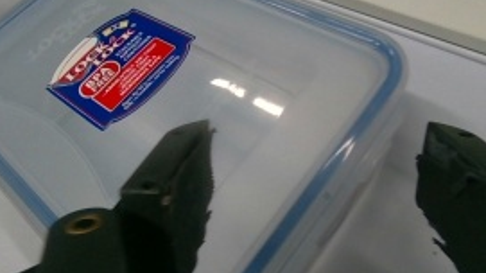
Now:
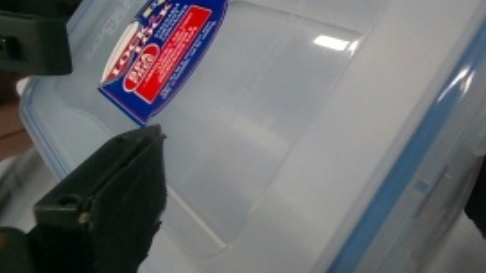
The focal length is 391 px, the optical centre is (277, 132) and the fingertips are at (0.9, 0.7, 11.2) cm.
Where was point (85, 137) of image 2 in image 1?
[25, 129]
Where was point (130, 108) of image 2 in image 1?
[87, 112]
